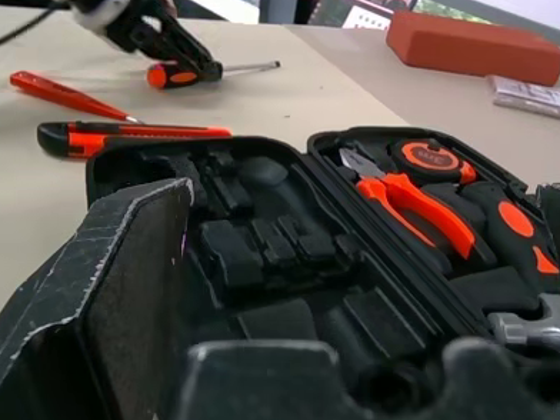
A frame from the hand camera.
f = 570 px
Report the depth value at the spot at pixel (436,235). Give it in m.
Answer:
0.333 m.
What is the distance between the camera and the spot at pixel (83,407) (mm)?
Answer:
66 mm.
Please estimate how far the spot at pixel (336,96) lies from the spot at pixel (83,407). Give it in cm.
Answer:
54.6 cm.
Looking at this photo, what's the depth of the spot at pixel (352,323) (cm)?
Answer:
26.8 cm.
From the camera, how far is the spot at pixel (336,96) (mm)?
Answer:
587 mm.
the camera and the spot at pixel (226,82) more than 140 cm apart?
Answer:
No.
